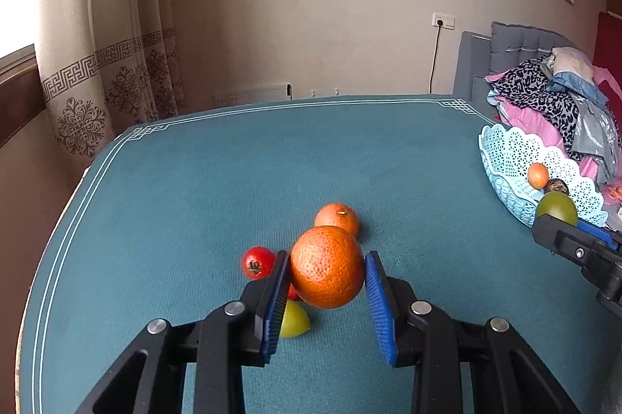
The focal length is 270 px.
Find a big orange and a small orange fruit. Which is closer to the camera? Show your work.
Big orange: pixel (327, 265), depth ~ 10.7 cm
Small orange fruit: pixel (341, 216), depth ~ 22.3 cm
Depths: 10.7 < 22.3
Answer: big orange
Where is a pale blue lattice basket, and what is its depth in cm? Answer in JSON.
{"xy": [508, 152], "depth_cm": 32.9}
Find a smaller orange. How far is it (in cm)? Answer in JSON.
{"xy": [537, 176], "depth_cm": 28.8}
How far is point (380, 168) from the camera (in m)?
0.329
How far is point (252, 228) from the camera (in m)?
0.248
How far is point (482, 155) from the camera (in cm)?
26.5
